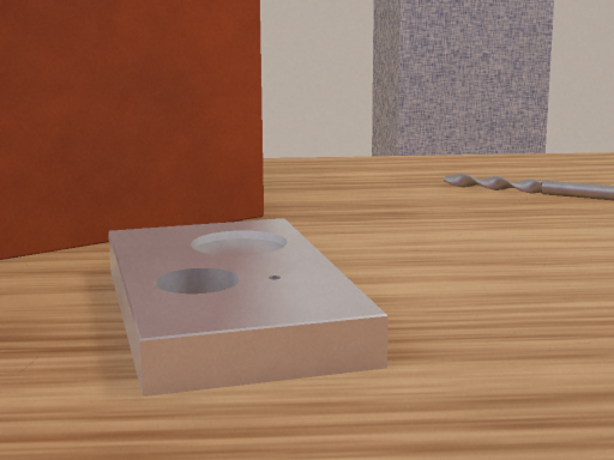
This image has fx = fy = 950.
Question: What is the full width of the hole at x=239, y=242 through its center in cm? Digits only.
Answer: 3.4

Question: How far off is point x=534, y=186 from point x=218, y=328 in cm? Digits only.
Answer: 27.5

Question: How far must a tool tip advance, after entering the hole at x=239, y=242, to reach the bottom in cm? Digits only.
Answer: 0.3

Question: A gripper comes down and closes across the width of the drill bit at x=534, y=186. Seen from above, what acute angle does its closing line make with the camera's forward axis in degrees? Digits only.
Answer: 26

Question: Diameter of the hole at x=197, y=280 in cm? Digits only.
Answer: 2.6

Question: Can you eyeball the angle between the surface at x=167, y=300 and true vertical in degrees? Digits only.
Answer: 90

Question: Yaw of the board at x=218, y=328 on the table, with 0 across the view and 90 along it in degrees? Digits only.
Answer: 75

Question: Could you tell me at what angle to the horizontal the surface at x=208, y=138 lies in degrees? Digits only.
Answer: 90

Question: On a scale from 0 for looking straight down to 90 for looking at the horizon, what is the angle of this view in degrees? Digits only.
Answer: 75

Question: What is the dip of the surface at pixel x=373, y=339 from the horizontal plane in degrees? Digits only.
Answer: 90

